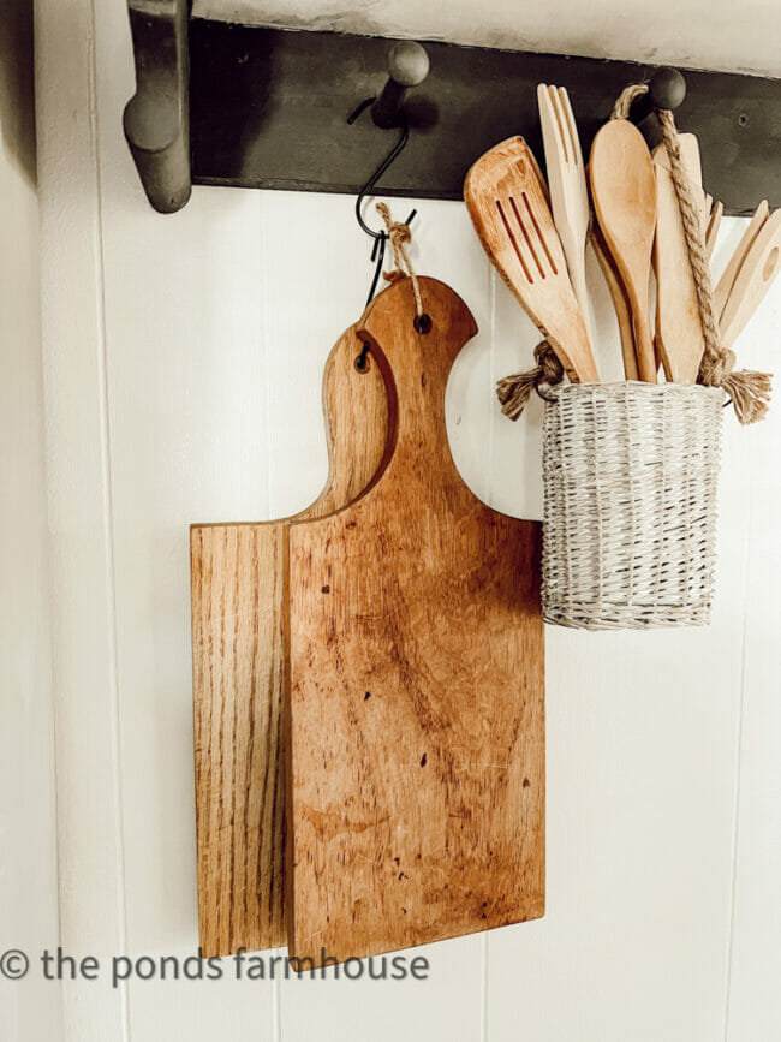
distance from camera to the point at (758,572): 86 cm
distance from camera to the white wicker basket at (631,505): 67 cm
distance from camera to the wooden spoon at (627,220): 71 cm
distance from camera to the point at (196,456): 75 cm
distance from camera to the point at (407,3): 70 cm
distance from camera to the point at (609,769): 84 cm
